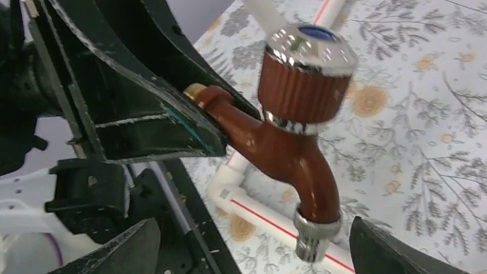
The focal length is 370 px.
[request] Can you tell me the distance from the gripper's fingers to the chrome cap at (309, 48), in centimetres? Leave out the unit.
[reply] 7
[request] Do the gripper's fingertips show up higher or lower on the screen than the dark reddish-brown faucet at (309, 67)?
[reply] Lower.
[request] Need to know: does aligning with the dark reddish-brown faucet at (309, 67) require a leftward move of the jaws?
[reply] No.
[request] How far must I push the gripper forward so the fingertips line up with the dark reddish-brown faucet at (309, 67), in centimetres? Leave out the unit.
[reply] 4
